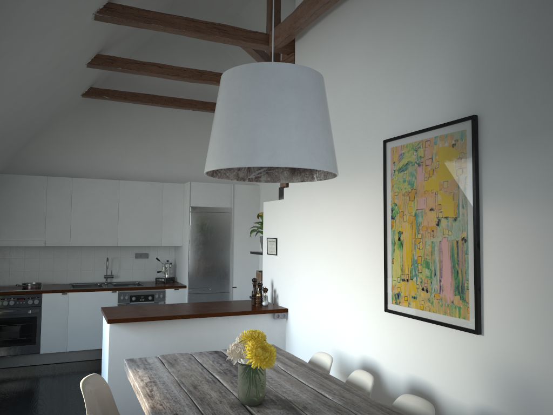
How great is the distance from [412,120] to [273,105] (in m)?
1.27

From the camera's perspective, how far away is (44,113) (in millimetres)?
5588

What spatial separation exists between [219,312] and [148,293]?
2307 millimetres

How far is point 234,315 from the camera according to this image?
448 cm

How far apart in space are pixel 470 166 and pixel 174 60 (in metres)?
5.91

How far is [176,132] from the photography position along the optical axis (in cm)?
744

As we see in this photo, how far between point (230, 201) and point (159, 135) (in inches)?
61.6

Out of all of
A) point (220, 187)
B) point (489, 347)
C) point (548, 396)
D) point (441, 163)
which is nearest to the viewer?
point (548, 396)

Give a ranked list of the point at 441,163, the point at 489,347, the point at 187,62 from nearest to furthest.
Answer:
the point at 489,347
the point at 441,163
the point at 187,62

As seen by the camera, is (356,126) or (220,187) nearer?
(356,126)

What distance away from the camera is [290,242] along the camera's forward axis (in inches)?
185

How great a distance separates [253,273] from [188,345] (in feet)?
9.09

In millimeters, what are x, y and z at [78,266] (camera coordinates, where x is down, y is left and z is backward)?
(828, 2806, -6770)

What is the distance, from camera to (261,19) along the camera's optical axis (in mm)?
6576

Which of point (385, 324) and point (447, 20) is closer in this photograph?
point (447, 20)

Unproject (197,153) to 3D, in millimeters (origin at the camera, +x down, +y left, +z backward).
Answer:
(-849, 1241, -7563)

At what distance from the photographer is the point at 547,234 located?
7.30 feet

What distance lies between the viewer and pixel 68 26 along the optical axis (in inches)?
151

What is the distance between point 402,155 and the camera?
10.3 ft

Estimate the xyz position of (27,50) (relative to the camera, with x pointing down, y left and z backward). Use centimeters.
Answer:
(-115, 182, -350)

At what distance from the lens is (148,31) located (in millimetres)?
6781

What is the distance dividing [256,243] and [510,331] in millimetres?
4937

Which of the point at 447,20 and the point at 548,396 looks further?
the point at 447,20
